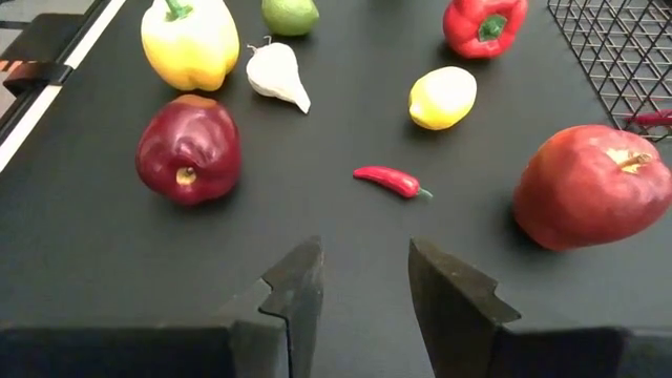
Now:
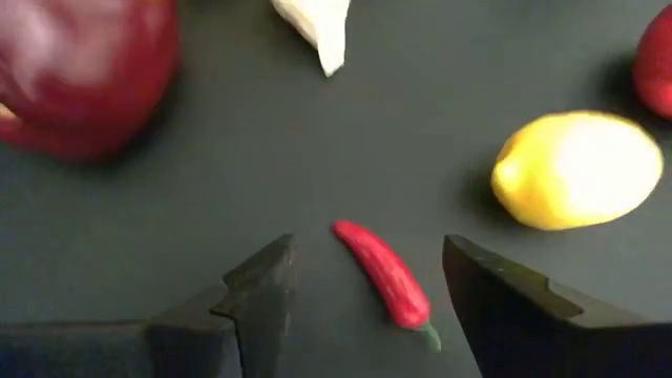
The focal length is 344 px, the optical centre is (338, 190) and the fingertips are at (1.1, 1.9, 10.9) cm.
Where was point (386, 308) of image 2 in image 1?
[397, 193]
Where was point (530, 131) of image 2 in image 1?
[415, 88]
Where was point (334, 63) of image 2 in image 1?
[306, 105]
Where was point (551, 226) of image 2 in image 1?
[446, 123]
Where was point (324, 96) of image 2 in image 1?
[310, 123]
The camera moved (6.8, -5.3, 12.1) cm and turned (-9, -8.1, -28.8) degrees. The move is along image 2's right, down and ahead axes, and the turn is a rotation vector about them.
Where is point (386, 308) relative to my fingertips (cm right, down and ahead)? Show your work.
Match in image 1: (397, 193)
Lens distortion: small
Without the rotation = (397, 193) rotated by (9, 8.1, 28.8) degrees = (451, 182)
Shift in y = 182 - 308 = -126 px
Pixels from centre = 182 - 190 = -8 px
Depth = (focal length · move down - pixels from centre · move ahead) / shift = (344 · (-5.3) - (-8) · 12.1) / (-126) = (-1823.2 - (-96.8)) / (-126) = -1726.4 / (-126) = 13.7 cm
Right of the camera = (x - centre x) · depth / focal length = (386 - 338) · 13.7 / 344 = 1.9 cm
Down from the camera = (y - centre y) · depth / focal length = (308 - 190) · 13.7 / 344 = 4.7 cm
From the fingertips = (right, down, depth) - fingertips = (1.9, 4.7, 13.7) - (1.1, 1.9, 10.9) = (0.8, 2.8, 2.8) cm
Between the fingers? no
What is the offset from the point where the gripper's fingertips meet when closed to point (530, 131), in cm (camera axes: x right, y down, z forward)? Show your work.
Match in image 1: (415, 88)
Lens distortion: small
Without the rotation = (415, 88) rotated by (9, 8.1, 28.8) degrees = (531, 90)
Shift in y = 90 - 131 = -41 px
Pixels from centre = 90 - 190 = -100 px
Depth = (focal length · move down - pixels from centre · move ahead) / shift = (344 · (-5.3) - (-100) · 12.1) / (-41) = (-1823.2 - (-1210)) / (-41) = -613.2 / (-41) = 15.0 cm
Right of the camera = (x - centre x) · depth / focal length = (530 - 338) · 15.0 / 344 = 8.4 cm
Down from the camera = (y - centre y) · depth / focal length = (131 - 190) · 15.0 / 344 = -2.6 cm
From the fingertips = (right, down, depth) - fingertips = (8.4, -2.6, 15.0) - (1.1, 1.9, 10.9) = (7.3, -4.5, 4.1) cm
Between the fingers? no
